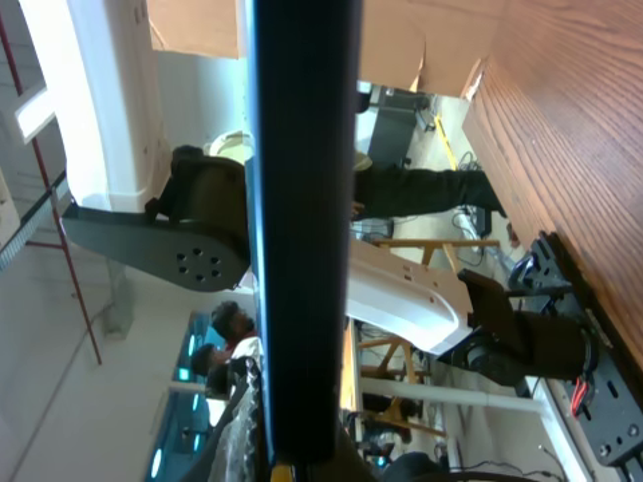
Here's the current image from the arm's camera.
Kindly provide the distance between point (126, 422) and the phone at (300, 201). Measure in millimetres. The distance is about 3895 millimetres.
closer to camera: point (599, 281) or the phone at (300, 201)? The nearer one is the phone at (300, 201).
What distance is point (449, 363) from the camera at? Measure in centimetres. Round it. The depth is 41 centimetres.
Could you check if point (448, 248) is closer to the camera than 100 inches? Yes
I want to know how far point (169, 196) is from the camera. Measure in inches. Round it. 12 inches.
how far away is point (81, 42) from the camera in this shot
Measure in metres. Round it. Point (81, 42) sits about 0.21 metres away.
